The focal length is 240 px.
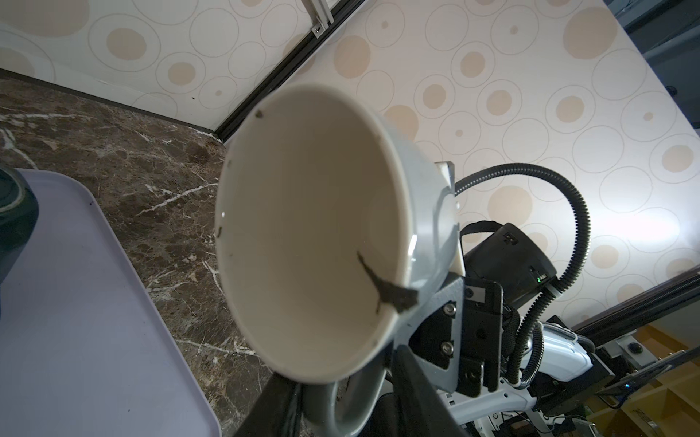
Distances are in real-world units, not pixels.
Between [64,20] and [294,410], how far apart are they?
0.584 meters

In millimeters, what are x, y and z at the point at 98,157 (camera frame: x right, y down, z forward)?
(-381, -89, 374)

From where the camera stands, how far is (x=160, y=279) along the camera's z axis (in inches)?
13.80

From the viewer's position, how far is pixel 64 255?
273 mm

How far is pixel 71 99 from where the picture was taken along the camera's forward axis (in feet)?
1.277

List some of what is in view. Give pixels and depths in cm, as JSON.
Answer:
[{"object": "handle", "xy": [326, 409], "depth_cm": 8.1}]

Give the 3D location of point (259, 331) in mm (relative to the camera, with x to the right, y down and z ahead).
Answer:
(-30, 36, 83)

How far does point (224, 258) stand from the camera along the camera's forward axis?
0.094 meters

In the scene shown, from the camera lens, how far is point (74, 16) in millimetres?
360

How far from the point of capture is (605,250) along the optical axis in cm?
61.0

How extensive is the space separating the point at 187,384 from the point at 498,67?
2.792 feet

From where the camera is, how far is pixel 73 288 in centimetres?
26.4

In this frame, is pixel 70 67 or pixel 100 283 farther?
pixel 70 67

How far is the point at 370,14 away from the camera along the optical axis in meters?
0.654

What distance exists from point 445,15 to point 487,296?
28.29 inches

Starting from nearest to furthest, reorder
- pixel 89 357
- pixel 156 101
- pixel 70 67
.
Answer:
pixel 89 357 → pixel 70 67 → pixel 156 101

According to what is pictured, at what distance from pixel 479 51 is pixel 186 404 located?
0.862 metres

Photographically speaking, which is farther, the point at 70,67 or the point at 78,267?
the point at 70,67
